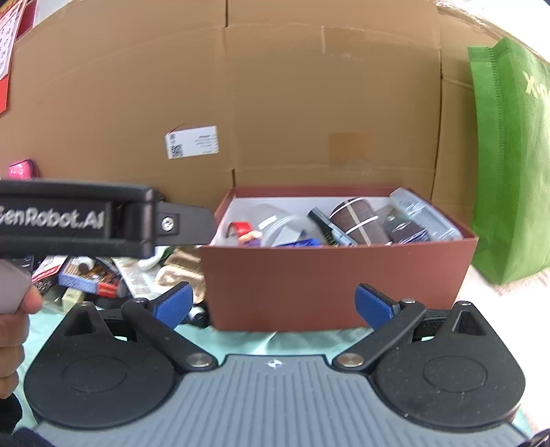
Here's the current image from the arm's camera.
Q: How far into the scene is the spot at (374, 236), counting from the camera?
(A) 141mm
(B) 285mm
(C) 406mm
(D) 200mm
A: B
Q: So how far is the spot at (374, 236) from the spot at (459, 75)?
(A) 334mm
(B) 733mm
A: A
Q: Does the camera see the spot at (459, 174) from a shorter distance than the spot at (364, 62)?
(A) Yes
(B) No
A: B
Q: What depth does the camera see the spot at (320, 330) at?
(A) 139mm
(B) 476mm
(C) 75mm
(D) 257mm
A: D
